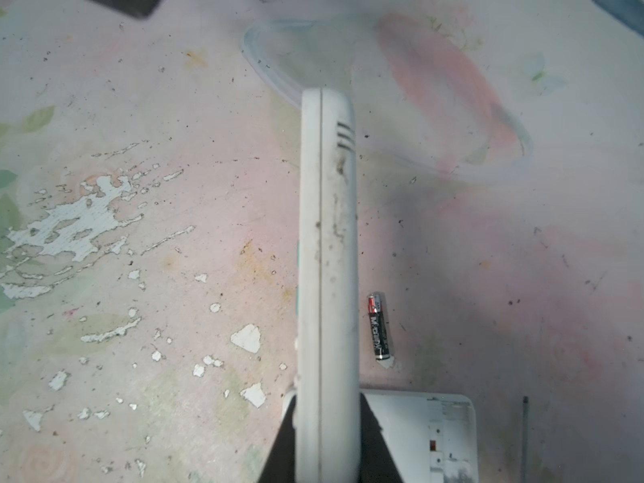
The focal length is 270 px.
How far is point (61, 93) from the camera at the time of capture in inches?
9.31

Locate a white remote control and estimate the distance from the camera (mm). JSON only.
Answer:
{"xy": [329, 250], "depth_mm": 67}

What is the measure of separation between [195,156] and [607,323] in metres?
0.352

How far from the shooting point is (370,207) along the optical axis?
8.79 inches

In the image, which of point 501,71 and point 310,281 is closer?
point 310,281

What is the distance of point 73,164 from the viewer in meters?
0.221

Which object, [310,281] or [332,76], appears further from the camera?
[332,76]

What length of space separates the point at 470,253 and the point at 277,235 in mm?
155

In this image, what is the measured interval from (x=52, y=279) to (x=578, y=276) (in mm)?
403

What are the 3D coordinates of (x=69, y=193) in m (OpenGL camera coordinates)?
(-0.195, 0.034, -0.215)

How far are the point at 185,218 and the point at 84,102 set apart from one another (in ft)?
0.436

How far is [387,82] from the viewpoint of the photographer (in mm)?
255

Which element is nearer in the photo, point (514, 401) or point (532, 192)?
point (514, 401)

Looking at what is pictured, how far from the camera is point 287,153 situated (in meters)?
0.232

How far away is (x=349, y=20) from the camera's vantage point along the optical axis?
0.271m

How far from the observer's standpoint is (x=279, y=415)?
7.16 inches

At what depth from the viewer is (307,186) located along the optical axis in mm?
70

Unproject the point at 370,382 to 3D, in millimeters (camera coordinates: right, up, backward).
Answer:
(34, -94, -190)
